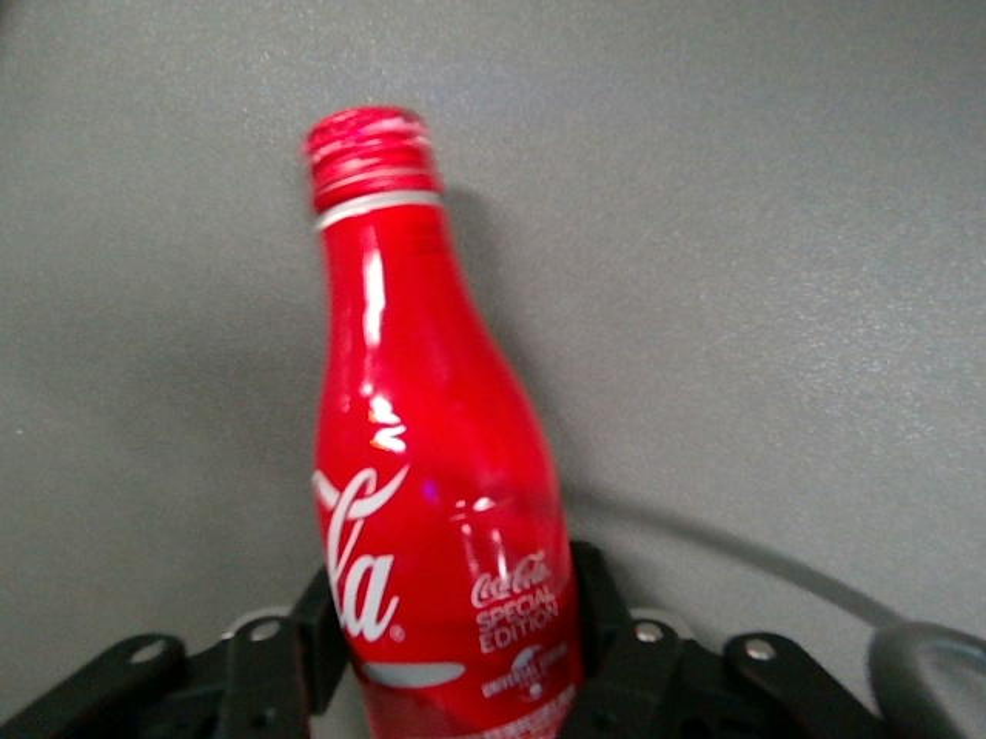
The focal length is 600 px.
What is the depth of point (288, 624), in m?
0.109
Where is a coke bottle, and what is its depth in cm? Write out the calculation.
Pixel: (442, 522)
Edges: (316, 447), (530, 408)
Apparent size = √((530 − 316)² + (447 − 408)²) = 218 px
Actual size ≈ 4.4 cm
Distance from the camera = focal length × actual size / apparent size = 600 × 4.4 / 218 = 12.1 cm
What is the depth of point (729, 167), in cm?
14.9
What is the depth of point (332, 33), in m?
0.157
